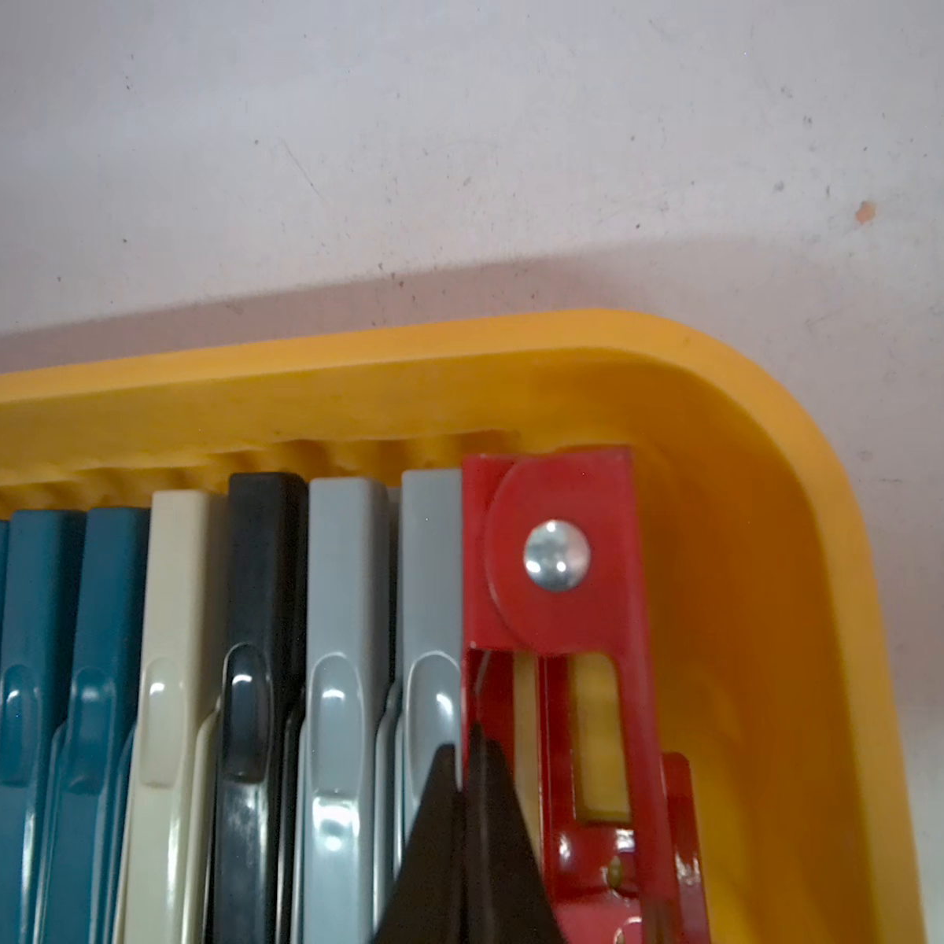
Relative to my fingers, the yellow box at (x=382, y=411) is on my left.
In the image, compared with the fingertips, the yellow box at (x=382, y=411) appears higher.
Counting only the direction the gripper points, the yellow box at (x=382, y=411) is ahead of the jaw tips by 0.078m.
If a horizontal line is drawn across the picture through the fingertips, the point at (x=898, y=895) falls below it.
